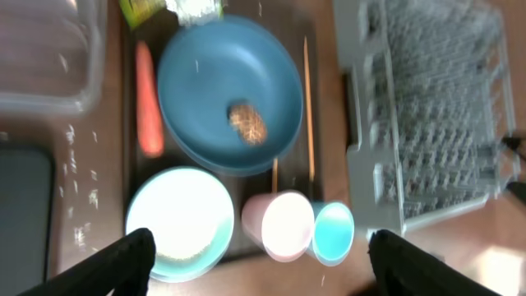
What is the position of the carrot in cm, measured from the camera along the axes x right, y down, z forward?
(-13.5, -3.9, 30.9)

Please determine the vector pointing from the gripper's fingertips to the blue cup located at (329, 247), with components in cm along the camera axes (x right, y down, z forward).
(9.3, 10.7, 28.3)

